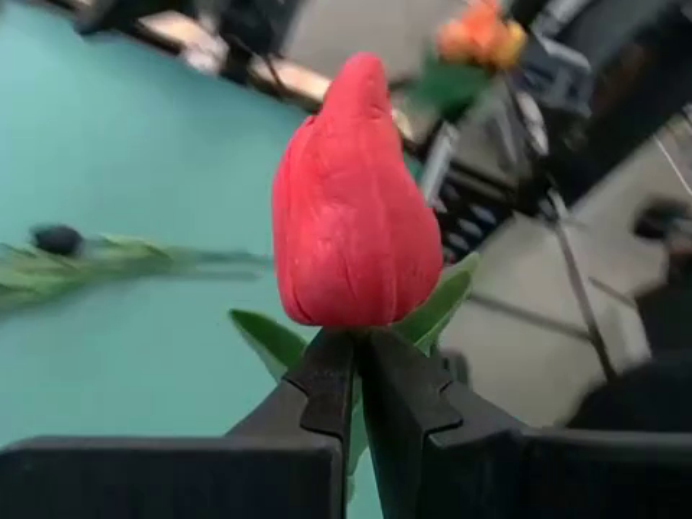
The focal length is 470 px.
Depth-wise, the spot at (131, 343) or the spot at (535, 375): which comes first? The spot at (131, 343)
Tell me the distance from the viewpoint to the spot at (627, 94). 249.1 cm
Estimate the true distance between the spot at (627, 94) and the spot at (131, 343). 278.4 cm
